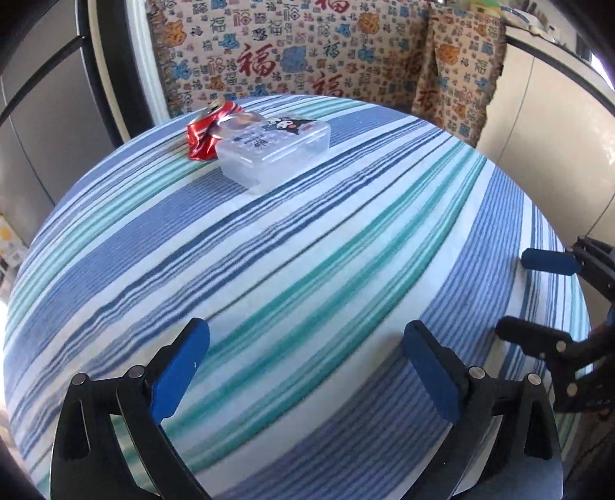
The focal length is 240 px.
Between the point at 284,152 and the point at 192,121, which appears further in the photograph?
the point at 192,121

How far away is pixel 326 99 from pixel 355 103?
0.162 feet

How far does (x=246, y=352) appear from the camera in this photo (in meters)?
0.109

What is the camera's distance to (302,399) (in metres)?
0.096

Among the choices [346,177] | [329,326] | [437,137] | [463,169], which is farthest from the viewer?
[437,137]

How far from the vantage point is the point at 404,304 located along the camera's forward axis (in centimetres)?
12.5

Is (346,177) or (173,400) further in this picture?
(346,177)

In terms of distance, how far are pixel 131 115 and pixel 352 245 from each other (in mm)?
797

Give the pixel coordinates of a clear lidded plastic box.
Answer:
(275, 148)

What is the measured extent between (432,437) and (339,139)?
0.269 meters

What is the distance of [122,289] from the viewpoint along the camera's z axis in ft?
0.413

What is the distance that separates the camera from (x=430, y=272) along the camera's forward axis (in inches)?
5.41

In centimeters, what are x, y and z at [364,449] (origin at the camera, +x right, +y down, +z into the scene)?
(2.7, 9.1, 8.0)

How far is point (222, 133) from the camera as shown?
0.205 meters

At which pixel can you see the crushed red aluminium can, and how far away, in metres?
(202,133), 0.205 metres

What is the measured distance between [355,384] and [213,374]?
2.76 inches

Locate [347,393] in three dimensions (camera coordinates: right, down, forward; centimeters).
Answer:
(2.0, 6.6, 9.7)

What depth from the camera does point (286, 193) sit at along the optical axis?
0.581 feet

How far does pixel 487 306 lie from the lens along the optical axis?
12.2cm
